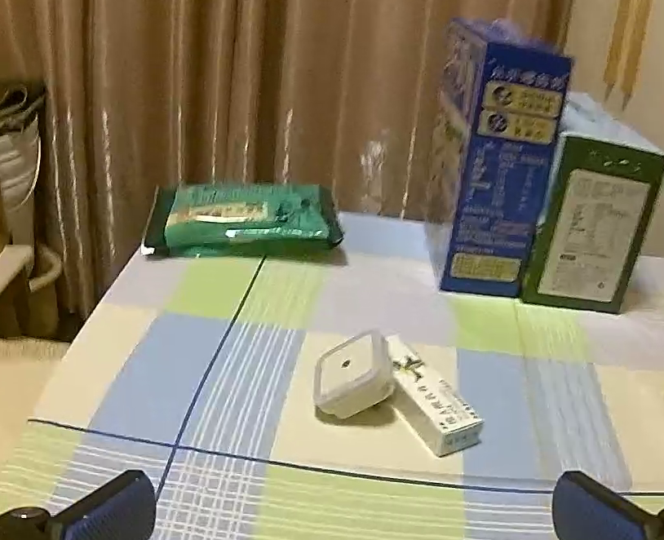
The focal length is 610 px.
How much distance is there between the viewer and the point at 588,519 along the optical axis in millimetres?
108

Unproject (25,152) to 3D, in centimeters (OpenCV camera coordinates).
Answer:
(-73.7, -29.8, 132.4)

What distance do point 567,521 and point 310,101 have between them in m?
1.449

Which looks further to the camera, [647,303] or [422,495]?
[647,303]

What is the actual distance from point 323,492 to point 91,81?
1.396 m

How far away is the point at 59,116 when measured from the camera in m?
1.457

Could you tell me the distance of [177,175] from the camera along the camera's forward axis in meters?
1.573

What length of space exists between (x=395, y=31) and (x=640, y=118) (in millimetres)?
664

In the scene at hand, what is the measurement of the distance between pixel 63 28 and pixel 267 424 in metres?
1.328

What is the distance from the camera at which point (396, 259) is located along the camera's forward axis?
70.3 cm

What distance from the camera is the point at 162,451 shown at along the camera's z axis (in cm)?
41.5

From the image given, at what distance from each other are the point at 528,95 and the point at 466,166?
0.094 metres

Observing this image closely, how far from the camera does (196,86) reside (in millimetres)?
1481

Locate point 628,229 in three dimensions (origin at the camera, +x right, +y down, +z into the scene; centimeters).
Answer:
(31.2, -4.8, 59.1)

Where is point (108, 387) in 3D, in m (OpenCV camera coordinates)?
(-0.183, 0.092, 0.467)

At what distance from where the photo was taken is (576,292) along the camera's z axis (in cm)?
63.0

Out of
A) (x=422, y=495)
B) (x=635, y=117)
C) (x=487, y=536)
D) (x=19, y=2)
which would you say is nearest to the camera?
(x=487, y=536)

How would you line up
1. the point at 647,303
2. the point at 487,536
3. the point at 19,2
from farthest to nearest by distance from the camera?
the point at 19,2
the point at 647,303
the point at 487,536

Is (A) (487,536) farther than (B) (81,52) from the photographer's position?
No

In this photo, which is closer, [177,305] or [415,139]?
[177,305]

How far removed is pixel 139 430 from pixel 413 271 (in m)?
0.363

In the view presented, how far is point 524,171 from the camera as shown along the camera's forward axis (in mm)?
579

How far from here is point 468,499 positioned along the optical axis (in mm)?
401
